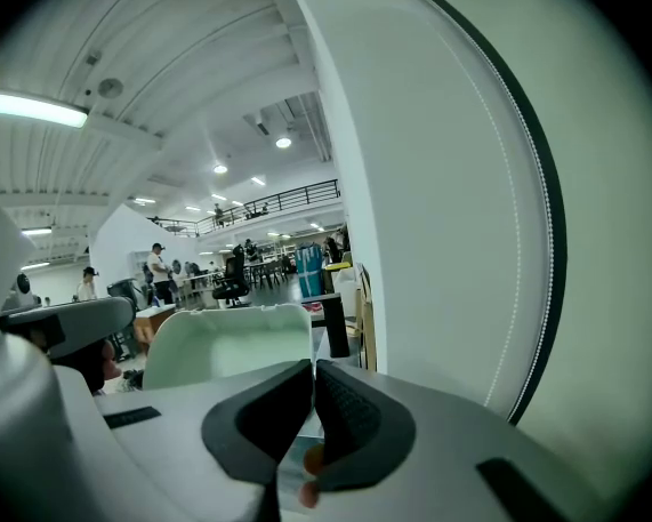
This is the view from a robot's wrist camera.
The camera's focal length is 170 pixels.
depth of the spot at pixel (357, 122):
0.141 metres
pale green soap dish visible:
yes
